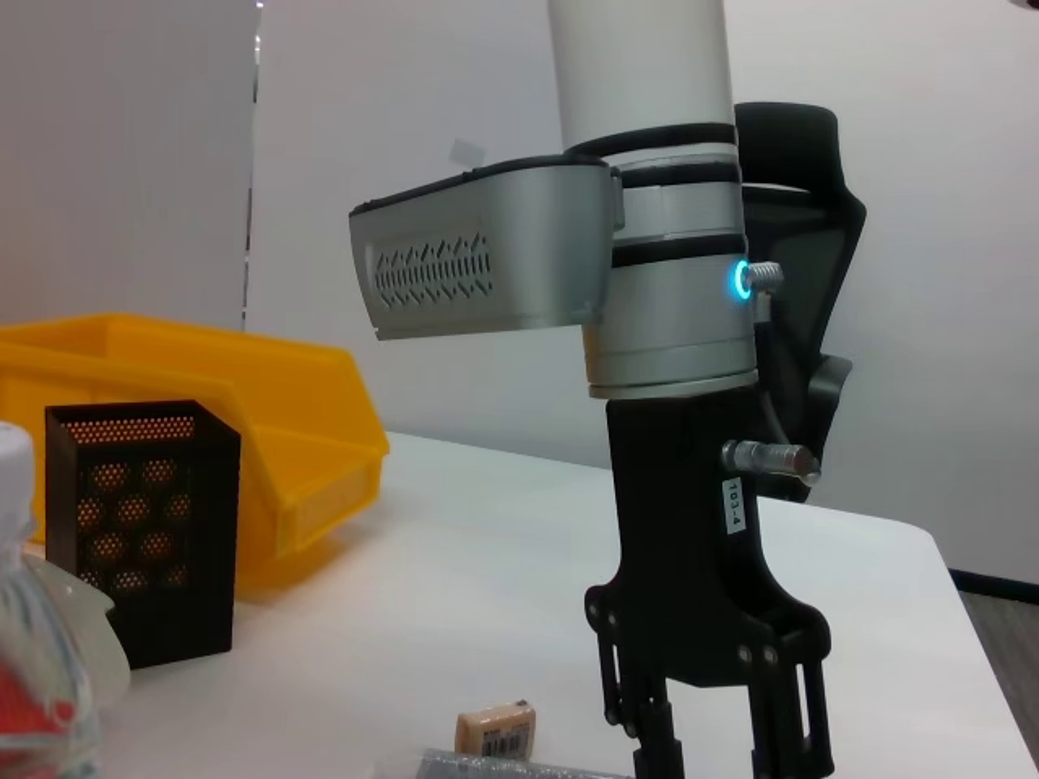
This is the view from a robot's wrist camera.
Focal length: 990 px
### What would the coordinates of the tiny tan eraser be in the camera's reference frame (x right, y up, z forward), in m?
(-0.003, -0.135, 0.395)

